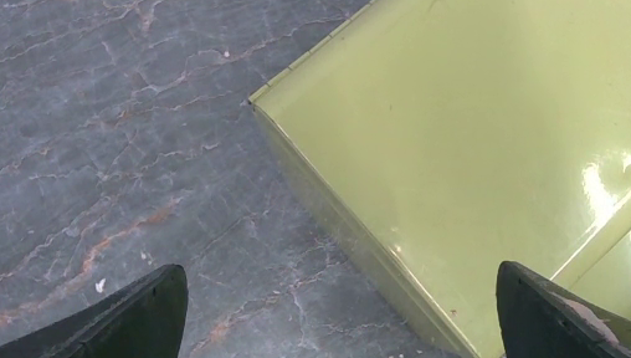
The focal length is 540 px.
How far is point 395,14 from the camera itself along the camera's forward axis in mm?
224

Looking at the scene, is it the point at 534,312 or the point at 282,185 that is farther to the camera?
the point at 282,185

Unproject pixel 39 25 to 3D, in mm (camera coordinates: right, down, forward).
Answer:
(-228, -126, 463)

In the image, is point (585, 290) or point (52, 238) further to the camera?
point (52, 238)

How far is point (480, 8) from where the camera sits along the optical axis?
0.23m

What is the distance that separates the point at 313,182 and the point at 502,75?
3.57 inches

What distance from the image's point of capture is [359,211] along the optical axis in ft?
0.70

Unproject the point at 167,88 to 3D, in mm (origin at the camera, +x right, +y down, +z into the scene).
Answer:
(-118, -72, 442)

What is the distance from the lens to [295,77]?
22.4 centimetres

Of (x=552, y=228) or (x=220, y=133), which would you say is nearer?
(x=552, y=228)

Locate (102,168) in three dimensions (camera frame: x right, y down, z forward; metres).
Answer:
(-0.166, -0.008, 0.430)

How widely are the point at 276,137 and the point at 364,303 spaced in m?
0.20

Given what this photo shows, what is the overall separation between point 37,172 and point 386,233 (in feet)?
1.08

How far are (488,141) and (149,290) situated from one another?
0.15 m

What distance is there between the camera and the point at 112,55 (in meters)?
0.45

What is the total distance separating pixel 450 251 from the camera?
21.3 centimetres

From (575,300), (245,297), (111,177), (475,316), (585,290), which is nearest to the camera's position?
(575,300)

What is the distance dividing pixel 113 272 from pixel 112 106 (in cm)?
13.3

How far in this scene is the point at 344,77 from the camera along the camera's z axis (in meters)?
0.22

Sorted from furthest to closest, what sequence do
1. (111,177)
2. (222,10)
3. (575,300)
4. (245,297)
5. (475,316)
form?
(222,10)
(111,177)
(245,297)
(475,316)
(575,300)

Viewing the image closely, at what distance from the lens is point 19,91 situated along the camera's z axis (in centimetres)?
45.0

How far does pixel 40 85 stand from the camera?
45.0 cm

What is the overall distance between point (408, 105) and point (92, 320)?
6.00 inches
